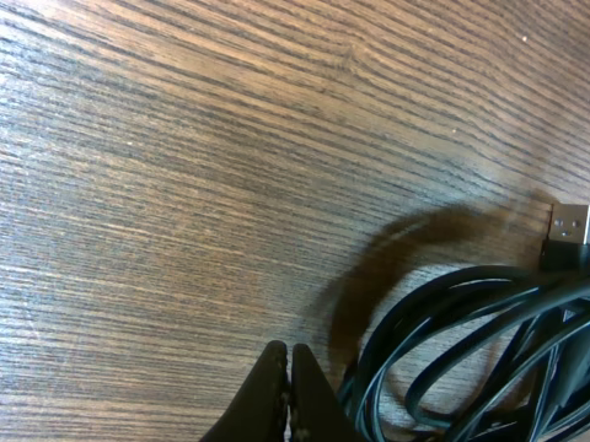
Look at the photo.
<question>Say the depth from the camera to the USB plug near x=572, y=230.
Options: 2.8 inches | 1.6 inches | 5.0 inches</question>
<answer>5.0 inches</answer>
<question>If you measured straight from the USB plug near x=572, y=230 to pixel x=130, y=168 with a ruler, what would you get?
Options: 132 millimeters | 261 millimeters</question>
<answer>132 millimeters</answer>
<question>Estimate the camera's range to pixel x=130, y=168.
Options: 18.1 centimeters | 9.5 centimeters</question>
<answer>9.5 centimeters</answer>
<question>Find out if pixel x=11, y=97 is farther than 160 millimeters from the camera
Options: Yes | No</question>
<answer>No</answer>
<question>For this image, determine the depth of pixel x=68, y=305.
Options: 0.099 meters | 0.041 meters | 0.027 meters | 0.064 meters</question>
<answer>0.099 meters</answer>
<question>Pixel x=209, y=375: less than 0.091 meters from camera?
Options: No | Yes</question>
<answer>No</answer>
